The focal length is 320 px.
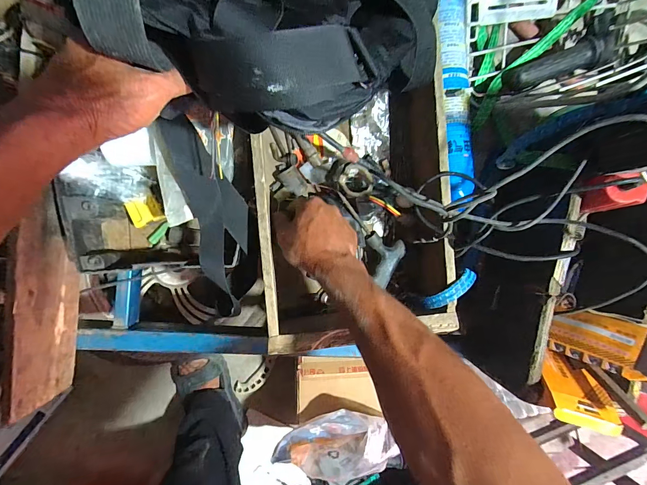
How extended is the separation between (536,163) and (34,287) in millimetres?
545

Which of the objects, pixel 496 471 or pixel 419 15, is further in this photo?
pixel 419 15

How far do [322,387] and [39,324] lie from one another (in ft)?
1.60

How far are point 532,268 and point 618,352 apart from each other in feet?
0.41

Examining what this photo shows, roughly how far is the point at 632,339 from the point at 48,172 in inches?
23.23

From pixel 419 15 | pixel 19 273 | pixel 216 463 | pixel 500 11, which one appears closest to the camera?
pixel 419 15

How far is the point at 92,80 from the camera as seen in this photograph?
0.23 meters

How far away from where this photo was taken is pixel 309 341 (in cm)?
37.9

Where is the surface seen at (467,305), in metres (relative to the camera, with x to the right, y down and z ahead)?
(0.227, 0.099, 0.505)

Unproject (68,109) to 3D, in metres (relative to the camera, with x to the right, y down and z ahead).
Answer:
(-0.171, -0.090, 0.223)

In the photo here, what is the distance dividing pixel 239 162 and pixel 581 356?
48.4 cm

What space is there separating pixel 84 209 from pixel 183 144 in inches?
6.00

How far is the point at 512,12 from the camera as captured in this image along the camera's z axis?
0.47m

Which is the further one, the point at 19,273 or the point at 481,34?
the point at 481,34

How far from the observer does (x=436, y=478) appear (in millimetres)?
222

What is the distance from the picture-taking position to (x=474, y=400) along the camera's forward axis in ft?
0.75

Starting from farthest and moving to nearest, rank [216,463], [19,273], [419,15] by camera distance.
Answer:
1. [216,463]
2. [19,273]
3. [419,15]

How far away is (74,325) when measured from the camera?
0.45m

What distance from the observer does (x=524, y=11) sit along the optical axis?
0.47m

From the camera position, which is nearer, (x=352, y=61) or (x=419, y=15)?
(x=352, y=61)

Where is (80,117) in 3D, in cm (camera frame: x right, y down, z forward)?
(-16.6, -8.5, 22.7)

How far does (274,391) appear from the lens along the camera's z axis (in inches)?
35.95

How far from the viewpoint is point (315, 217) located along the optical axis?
0.36 metres
